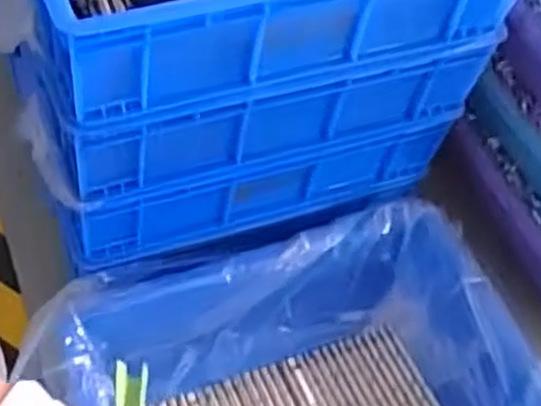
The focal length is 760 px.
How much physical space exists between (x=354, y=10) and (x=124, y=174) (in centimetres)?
23.5

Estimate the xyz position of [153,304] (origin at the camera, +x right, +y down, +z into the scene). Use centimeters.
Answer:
(-11.4, 9.8, 73.3)

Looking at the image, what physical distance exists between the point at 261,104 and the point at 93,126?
14.7 cm

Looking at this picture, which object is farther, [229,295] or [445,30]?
[229,295]

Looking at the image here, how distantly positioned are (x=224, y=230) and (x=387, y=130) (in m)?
0.190

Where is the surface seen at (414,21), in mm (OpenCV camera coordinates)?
(119, -153, 646)

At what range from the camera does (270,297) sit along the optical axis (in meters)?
0.803

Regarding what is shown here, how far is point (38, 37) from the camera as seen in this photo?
2.002 ft

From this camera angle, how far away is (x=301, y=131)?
0.706 meters

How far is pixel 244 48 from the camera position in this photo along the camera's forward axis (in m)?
0.585

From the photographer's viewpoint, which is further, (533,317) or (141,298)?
(533,317)

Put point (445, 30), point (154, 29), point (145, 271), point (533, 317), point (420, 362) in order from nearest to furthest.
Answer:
point (154, 29) < point (445, 30) < point (145, 271) < point (420, 362) < point (533, 317)

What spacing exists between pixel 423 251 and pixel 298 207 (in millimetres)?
145

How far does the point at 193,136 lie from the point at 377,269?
0.303 metres

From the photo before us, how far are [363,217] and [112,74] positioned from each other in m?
0.364

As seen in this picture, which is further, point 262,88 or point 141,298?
point 141,298

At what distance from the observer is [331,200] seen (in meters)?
0.833

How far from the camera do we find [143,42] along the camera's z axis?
52.4 cm

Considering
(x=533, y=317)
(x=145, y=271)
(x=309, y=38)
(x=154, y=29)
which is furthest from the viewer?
(x=533, y=317)

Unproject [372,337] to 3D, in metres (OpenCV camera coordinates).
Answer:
(0.107, 0.143, 0.854)

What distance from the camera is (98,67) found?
0.532 metres

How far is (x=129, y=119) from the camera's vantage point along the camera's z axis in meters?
0.586

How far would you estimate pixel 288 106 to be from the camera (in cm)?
66.3
